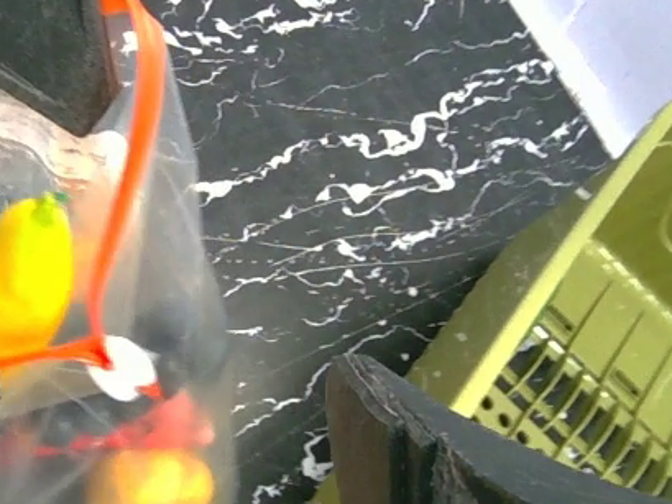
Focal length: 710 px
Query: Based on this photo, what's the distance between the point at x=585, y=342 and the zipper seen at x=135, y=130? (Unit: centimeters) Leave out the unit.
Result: 44.1
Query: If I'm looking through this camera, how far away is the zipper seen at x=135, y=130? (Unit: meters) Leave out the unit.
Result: 0.162
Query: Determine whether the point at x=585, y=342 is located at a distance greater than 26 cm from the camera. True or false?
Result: True.
